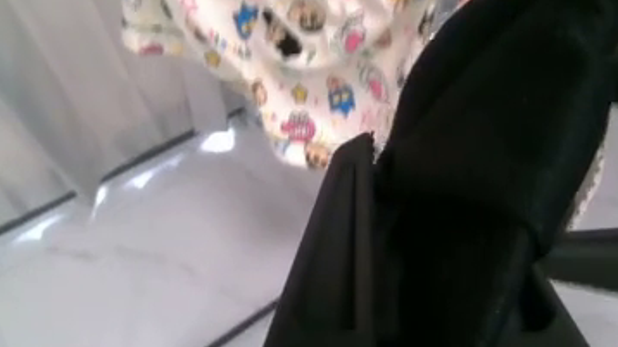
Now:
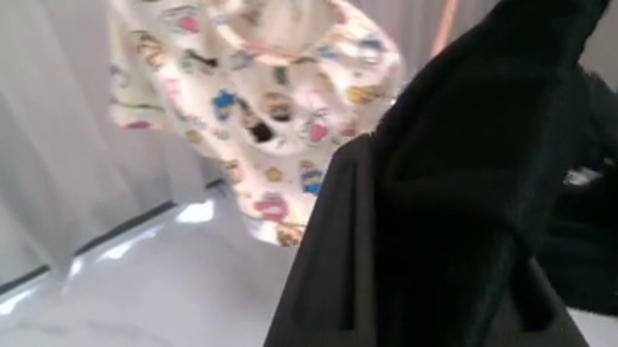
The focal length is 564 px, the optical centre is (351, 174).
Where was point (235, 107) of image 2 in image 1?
[259, 21]
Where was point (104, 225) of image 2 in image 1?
[127, 153]
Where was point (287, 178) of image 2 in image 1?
[314, 97]
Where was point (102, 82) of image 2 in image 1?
[115, 1]
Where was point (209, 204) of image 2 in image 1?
[231, 133]
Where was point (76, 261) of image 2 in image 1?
[102, 188]
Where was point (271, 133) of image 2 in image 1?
[300, 46]
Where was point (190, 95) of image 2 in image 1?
[209, 11]
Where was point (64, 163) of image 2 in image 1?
[85, 89]
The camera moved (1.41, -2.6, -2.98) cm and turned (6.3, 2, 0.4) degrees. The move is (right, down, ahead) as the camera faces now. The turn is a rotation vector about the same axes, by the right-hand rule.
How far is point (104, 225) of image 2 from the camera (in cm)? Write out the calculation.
Match in image 1: (127, 153)
Lens distortion: small
Corrected for the turn = (127, 153) rotated by (-6.3, -2, -0.4) degrees = (103, 217)
Shift in y = 217 − 225 = -8 px, too small to triangulate
Estimated depth ≈ 158.0 cm
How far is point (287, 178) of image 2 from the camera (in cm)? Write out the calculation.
Match in image 1: (314, 97)
Lens distortion: small
Corrected for the turn = (314, 97) rotated by (-6.3, -2, -0.4) degrees = (294, 160)
Shift in y = 160 − 178 = -18 px
Pixels from centre = 160 − 174 = -14 px
Depth = (focal length × move down − pixels from centre × move ahead) / shift = (564 × (-2.6) − (-14) × (-2.98)) / (-18) = (-1466.4 − 41.72) / (-18) = -1508.12 / (-18) = 83.8 cm
